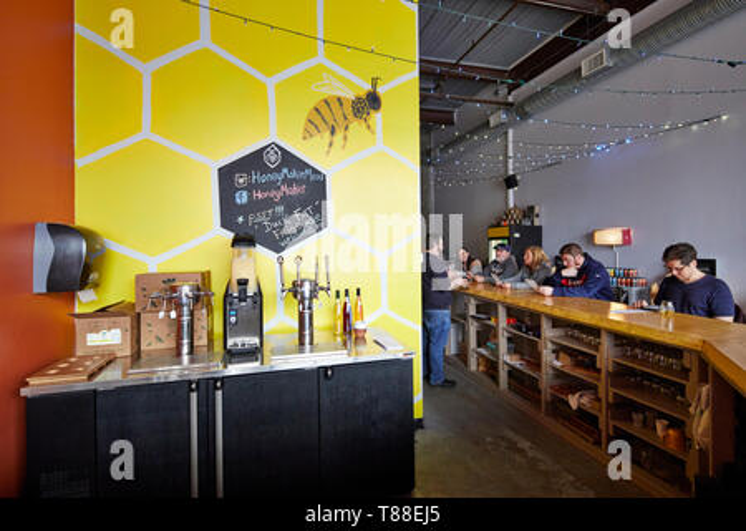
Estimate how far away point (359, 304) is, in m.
2.777
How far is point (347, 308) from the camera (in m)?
2.730
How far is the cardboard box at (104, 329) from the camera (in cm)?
212.7
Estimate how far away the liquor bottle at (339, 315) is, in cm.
279.1
